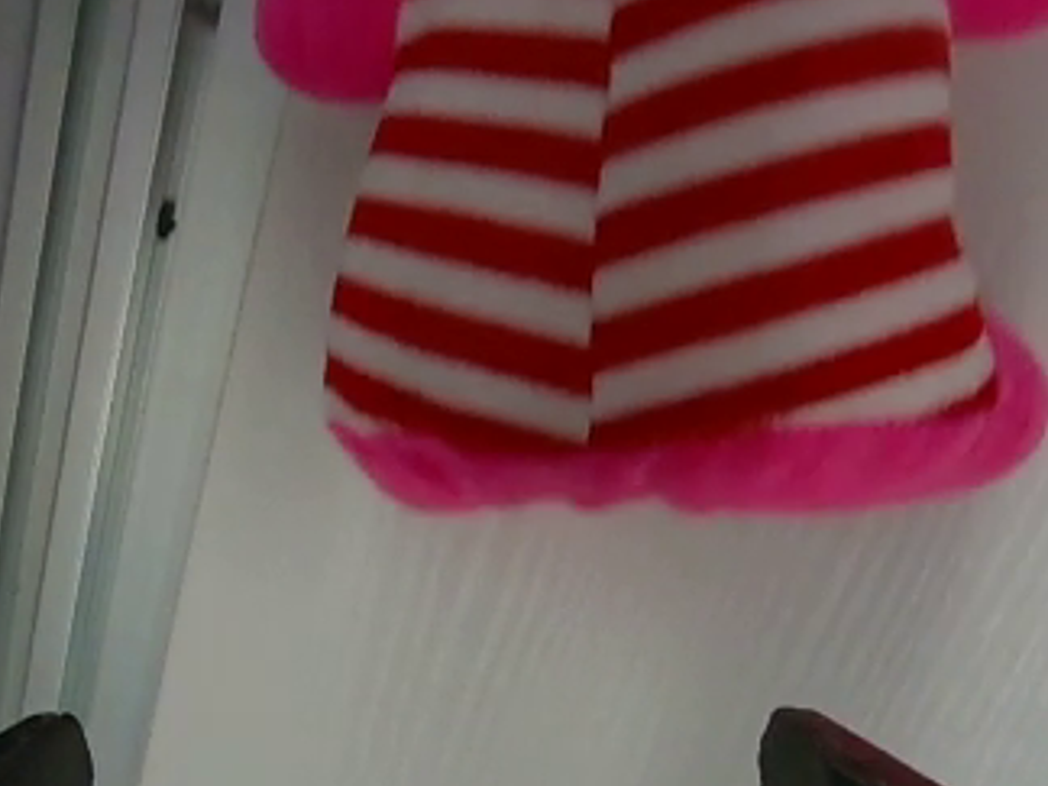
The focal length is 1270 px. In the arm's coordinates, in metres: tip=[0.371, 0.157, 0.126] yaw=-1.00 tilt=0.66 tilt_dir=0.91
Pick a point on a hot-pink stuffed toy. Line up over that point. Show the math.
Hot-pink stuffed toy: pixel (658, 260)
Where the gripper would land: (559, 550)
Gap right in the image ≈ 0.023 m
Gap up in the image ≈ 0.055 m
Image right, in the arm's axes = (cos(yaw), sin(yaw)) = (cos(-1.00), sin(-1.00)) = (0.540, -0.841)
Image up, in the arm's axes = (-sin(yaw), cos(yaw)) = (0.841, 0.540)
Move = gap right × image right + gap up × image up = 0.023 × (0.540, -0.841) + 0.055 × (0.841, 0.540) = (0.059, 0.010) m
Goal = tip + move = (0.371, 0.157) + (0.059, 0.010) = (0.430, 0.167) m
Length of the move = √(0.059² + 0.010²) = 0.060 m
Lined up before moving (within 0.02 m)? 0.060 ≥ 0.02, so no
